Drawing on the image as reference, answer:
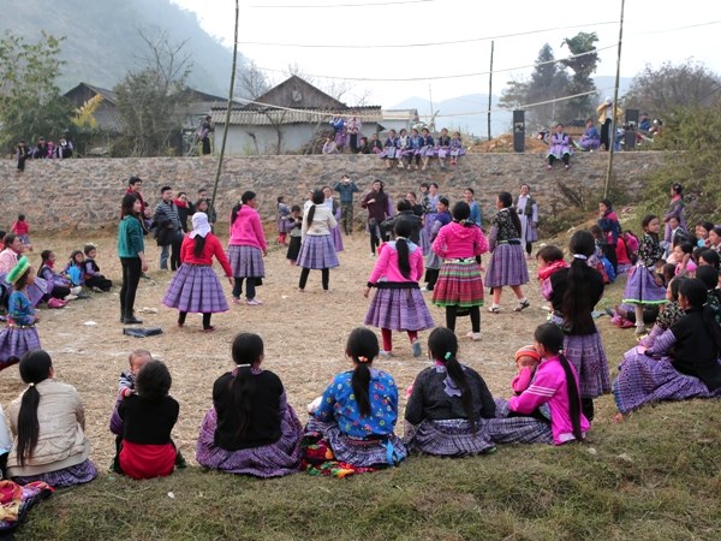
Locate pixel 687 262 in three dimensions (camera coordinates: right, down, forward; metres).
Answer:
(3.51, -0.08, 9.48)

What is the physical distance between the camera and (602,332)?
1102cm

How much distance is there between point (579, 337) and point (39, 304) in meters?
8.96

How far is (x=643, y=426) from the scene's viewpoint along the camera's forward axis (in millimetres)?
6262

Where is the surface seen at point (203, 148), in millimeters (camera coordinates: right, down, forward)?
(-5360, -4169, 30188)

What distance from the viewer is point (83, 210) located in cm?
2616

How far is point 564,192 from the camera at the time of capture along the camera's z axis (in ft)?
74.7

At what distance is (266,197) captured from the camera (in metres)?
25.5

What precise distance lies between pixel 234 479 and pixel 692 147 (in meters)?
14.8

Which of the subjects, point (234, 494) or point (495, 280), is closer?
point (234, 494)

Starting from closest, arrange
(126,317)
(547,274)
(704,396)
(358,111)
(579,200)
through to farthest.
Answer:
(704,396)
(547,274)
(126,317)
(579,200)
(358,111)

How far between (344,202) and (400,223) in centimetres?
1351

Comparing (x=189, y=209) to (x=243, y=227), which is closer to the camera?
(x=243, y=227)

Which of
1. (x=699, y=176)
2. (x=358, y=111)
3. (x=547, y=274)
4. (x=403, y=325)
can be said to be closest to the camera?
(x=547, y=274)

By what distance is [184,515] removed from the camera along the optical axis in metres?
5.05

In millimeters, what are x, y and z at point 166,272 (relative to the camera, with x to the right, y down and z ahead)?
(-3684, 34, 16766)

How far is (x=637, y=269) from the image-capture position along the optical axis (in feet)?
33.4

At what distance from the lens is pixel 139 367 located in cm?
567

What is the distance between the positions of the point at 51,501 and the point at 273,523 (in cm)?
132

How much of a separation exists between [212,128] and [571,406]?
91.3 feet

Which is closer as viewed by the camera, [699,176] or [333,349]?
[333,349]

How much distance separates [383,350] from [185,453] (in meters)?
3.62

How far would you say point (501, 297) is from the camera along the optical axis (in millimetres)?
14023
